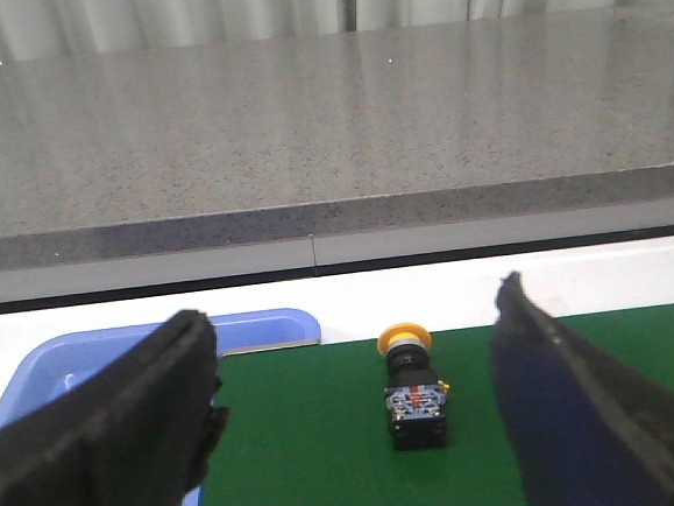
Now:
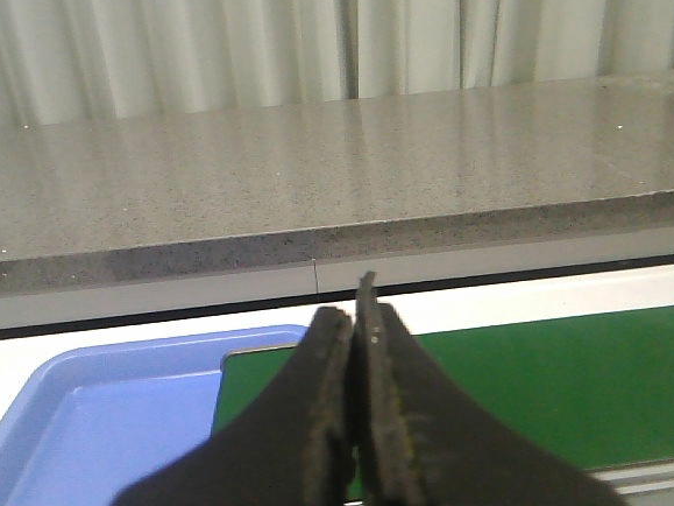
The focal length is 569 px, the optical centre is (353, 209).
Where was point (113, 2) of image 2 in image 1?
out of view
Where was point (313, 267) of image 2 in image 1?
[311, 242]
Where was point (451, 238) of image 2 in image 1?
[456, 211]
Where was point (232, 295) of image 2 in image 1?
[226, 269]
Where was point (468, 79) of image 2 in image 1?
[476, 8]
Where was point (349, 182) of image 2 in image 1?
[348, 143]
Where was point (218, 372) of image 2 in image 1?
hidden
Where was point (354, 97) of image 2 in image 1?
[352, 29]
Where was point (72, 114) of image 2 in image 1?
[49, 50]
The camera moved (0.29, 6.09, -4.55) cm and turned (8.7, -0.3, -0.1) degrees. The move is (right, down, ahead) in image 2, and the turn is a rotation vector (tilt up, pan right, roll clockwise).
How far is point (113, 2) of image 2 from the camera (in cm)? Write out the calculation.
In image 1: out of view, so can't triangulate
Depth ≈ 112.6 cm
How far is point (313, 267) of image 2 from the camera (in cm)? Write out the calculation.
In image 1: (311, 242)
Lens distortion: small
Corrected for the turn = (311, 242) rotated by (-8.7, 0.3, 0.1) degrees = (313, 330)
Parallax in y = 330 - 267 = 63 px
Pixels from centre = 330 - 209 = 121 px
Depth = (focal length * move down - pixels from centre * move ahead) / parallax = (569 * 6.09 - 121 * (-4.55)) / 63 = (3465.21 - (-550.55)) / 63 = 4015.76 / 63 = 63.7 cm
